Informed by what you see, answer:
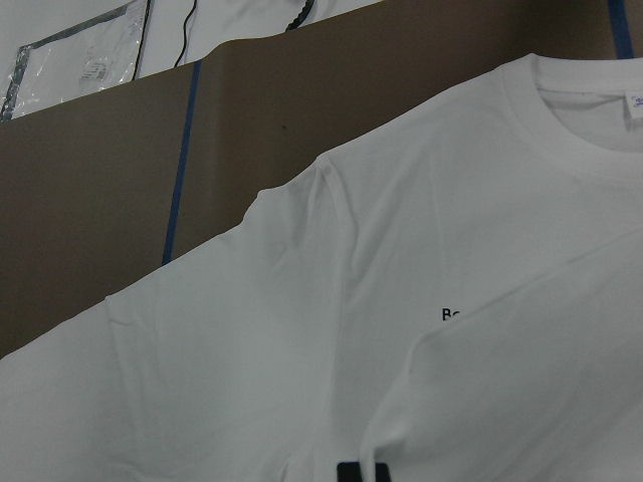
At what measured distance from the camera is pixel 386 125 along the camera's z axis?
0.40 metres

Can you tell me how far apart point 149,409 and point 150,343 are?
0.06 metres

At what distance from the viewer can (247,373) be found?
0.37 metres

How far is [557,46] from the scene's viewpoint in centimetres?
35.4

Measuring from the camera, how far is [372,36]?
43.2 cm

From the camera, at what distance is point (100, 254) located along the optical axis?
1.608 ft

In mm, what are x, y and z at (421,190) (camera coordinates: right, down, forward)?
(77, -38, 362)

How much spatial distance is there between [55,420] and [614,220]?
50.0cm

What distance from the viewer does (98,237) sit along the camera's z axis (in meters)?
0.50

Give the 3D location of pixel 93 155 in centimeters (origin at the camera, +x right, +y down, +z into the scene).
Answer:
(-27.2, -10.0, 55.1)

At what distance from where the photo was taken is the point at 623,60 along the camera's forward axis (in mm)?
329

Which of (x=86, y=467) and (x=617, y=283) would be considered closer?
(x=617, y=283)

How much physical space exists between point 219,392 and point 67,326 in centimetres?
20.5

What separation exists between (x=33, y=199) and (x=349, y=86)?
16.43 inches

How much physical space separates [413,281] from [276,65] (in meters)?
0.27

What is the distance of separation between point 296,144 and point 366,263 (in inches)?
5.48

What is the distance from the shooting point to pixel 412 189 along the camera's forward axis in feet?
1.20

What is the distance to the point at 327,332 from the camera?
357 millimetres

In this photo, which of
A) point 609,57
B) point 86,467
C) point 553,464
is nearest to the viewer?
point 553,464

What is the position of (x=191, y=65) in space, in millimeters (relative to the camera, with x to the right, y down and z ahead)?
(-149, -198, 528)

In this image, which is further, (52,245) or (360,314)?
(52,245)

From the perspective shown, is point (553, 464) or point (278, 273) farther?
point (278, 273)

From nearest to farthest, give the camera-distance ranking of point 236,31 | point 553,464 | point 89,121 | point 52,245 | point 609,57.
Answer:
point 553,464
point 609,57
point 52,245
point 89,121
point 236,31
